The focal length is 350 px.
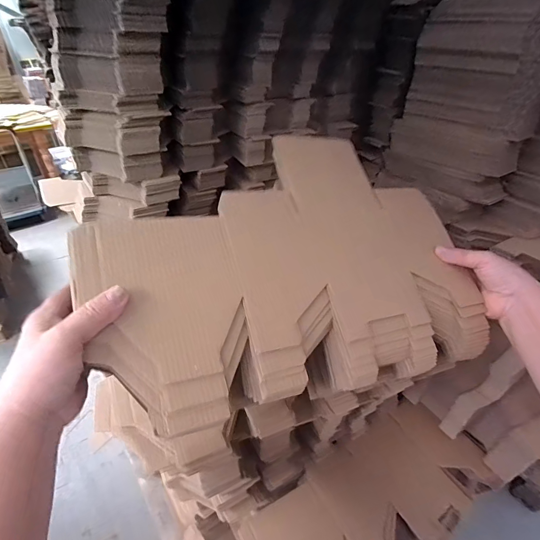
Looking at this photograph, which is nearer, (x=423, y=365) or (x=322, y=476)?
(x=423, y=365)

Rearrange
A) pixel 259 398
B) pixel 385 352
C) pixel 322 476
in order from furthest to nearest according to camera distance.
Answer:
pixel 322 476 → pixel 385 352 → pixel 259 398

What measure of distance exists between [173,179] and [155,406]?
12.58 inches

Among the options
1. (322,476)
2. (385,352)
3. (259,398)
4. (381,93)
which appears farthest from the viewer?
(381,93)

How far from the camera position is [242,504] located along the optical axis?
50.9 cm

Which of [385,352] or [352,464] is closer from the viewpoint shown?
[385,352]

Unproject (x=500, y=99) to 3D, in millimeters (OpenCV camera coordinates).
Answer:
(319, -235, 498)

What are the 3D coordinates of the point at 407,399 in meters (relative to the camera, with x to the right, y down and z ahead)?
(0.272, 0.259, 0.678)

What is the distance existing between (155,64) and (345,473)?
0.657 metres

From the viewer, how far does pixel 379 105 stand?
62.6cm

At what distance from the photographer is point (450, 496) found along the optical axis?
1.820ft

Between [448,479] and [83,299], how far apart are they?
636 millimetres

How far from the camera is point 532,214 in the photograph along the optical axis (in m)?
0.538

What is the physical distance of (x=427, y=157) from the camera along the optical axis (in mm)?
568

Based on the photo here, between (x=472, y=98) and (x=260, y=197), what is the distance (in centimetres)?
37.7

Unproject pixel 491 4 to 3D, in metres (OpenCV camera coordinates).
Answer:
(0.296, -0.353, 0.487)

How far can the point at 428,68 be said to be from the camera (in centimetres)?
55.3

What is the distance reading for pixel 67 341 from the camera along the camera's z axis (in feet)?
0.768

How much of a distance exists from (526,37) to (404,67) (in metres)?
0.161

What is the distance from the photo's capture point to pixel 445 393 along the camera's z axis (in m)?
0.591

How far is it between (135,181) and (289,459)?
482mm

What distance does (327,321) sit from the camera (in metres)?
0.345

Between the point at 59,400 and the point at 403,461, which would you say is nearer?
the point at 59,400
